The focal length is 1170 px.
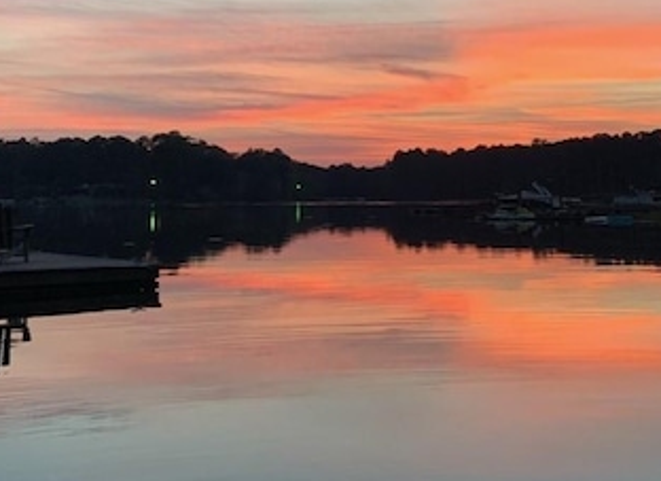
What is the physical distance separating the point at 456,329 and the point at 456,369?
18.2 feet

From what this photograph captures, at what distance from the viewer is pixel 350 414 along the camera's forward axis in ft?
47.7

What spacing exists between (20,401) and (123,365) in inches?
132

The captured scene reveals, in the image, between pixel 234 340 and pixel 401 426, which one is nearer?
pixel 401 426

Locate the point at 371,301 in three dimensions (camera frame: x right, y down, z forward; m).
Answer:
(1.08, 1.59, 30.63)

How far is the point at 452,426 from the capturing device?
13603 millimetres

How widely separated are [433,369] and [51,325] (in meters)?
10.0

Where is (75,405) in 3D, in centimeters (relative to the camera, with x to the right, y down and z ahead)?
(-323, 210, 1567)

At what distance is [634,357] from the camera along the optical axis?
18843 mm

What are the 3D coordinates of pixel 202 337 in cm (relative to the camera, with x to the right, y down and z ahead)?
(-239, 182, 2276)

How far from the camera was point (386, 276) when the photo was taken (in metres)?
40.8

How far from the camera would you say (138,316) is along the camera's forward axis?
2676 cm

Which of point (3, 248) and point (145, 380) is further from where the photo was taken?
point (3, 248)

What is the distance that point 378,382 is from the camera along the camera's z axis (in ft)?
56.3

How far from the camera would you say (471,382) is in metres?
16.9

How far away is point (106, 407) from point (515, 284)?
69.4 ft

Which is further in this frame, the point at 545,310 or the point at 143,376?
the point at 545,310

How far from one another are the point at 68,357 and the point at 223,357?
2.59 m

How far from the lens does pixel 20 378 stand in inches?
713

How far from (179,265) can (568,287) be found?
18341 mm

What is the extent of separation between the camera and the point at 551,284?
1357 inches

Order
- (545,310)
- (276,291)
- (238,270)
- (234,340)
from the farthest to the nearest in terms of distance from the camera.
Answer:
(238,270), (276,291), (545,310), (234,340)

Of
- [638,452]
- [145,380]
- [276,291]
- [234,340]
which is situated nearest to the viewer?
[638,452]
